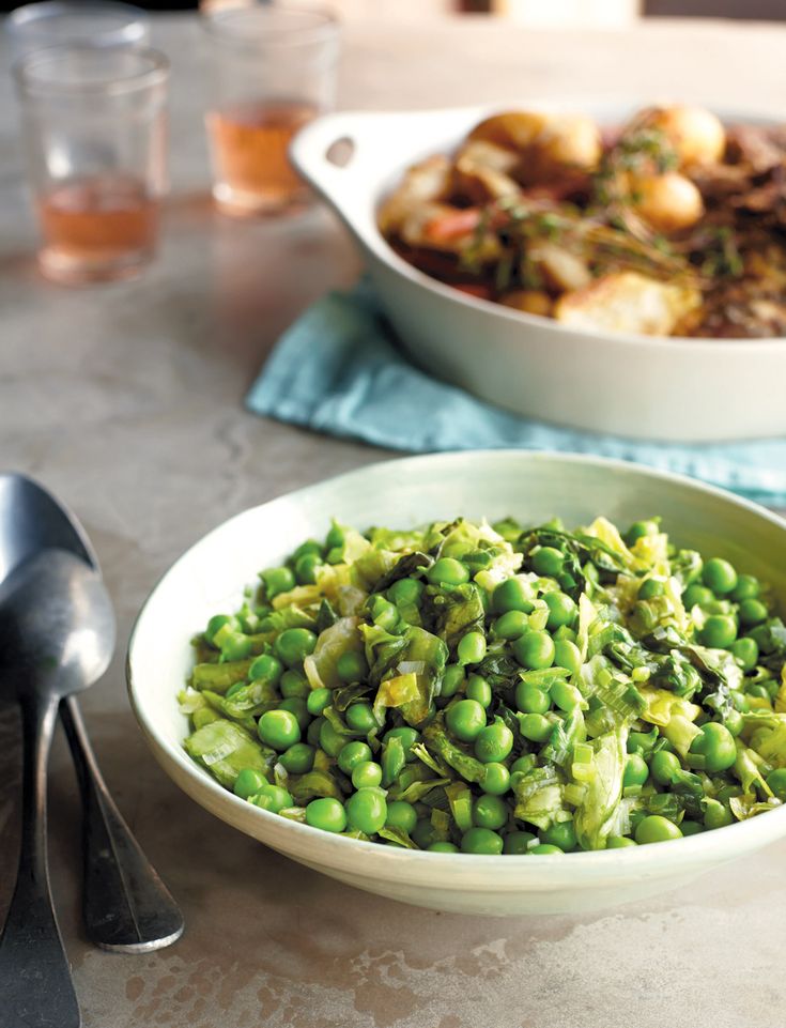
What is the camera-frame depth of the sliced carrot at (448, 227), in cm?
72.5
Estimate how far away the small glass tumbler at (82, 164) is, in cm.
81.2
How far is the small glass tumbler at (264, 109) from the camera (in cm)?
87.9
